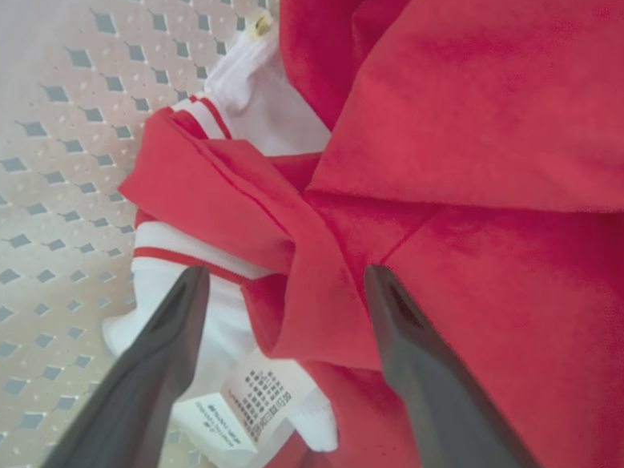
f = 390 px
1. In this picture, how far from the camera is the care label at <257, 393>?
13.2 cm
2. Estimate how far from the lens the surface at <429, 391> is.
7.4 cm
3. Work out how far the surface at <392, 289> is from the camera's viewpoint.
9.6 cm
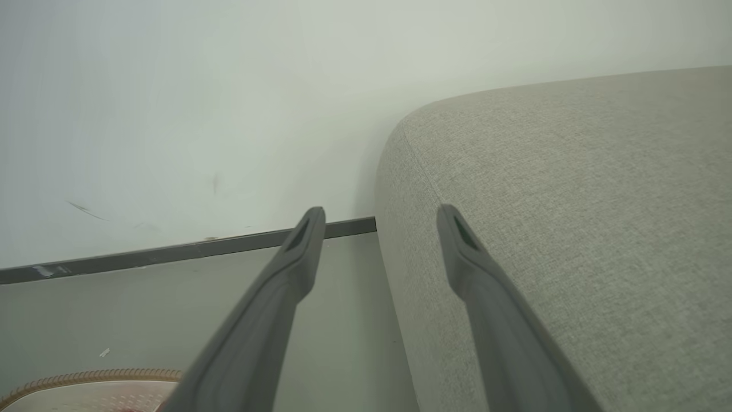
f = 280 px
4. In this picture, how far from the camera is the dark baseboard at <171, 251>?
58.8 cm
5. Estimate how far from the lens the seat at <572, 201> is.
18.0 cm
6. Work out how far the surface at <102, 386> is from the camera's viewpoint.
30.2 cm
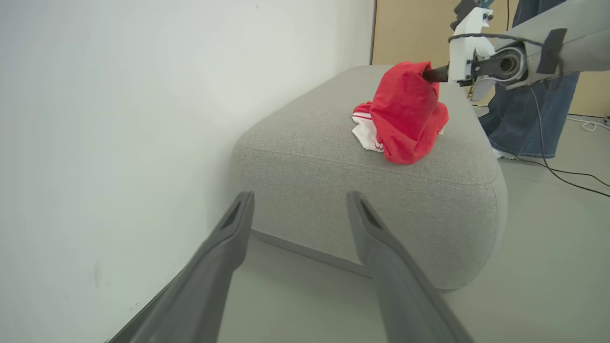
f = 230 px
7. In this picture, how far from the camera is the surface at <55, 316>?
34.0 cm
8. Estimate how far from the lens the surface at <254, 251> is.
64.5 cm
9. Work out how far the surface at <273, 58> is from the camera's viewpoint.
70.0 cm
